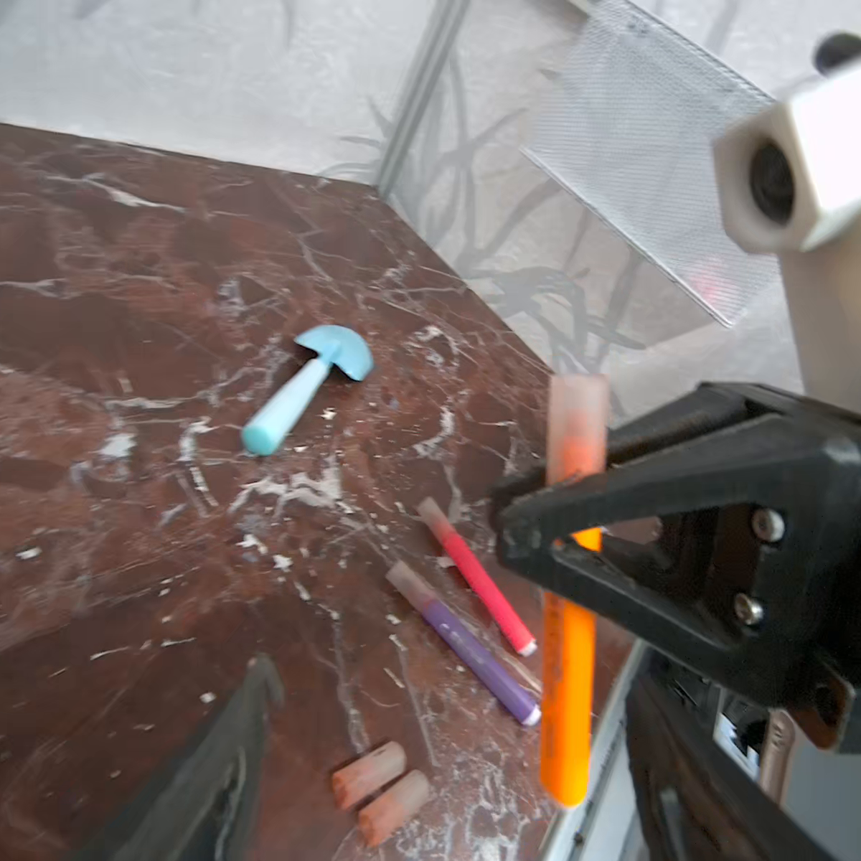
A helper must lay a rope straight from the camera to one object. Which requires the shortest rope, the orange pen at (566, 671) or the purple pen at (469, 648)?
Options: the purple pen | the orange pen
Answer: the orange pen
With depth measured from the camera, does `depth(the red-pink pen at (480, 581)) < depth(the orange pen at (566, 671))` hold?
Options: yes | no
Answer: no
Switching sharp focus from the pale cap at (577, 425) to the red-pink pen at (480, 581), should the focus distance move farther or nearer?
Options: nearer | farther
Answer: farther
